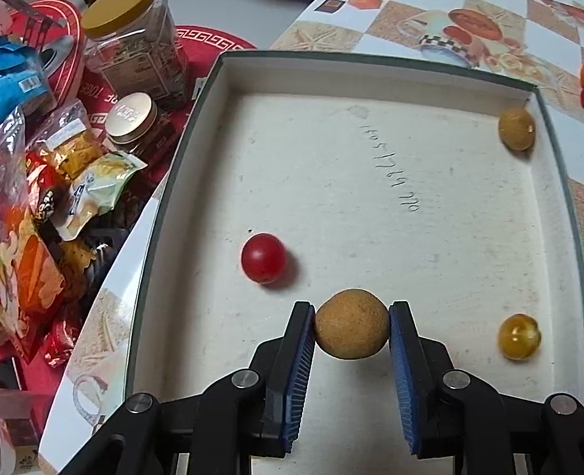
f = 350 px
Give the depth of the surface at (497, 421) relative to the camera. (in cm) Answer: The depth is 5.6cm.
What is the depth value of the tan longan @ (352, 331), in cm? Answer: The tan longan @ (352, 331) sits about 10.5cm away.
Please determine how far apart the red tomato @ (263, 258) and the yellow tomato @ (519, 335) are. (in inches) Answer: Straight line: 4.9in.
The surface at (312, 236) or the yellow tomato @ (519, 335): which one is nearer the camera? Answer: Looks like the yellow tomato @ (519, 335).
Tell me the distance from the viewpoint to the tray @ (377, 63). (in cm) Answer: It's roughly 19.1cm from the lens.
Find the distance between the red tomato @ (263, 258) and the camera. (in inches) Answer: I'd estimate 6.3in.
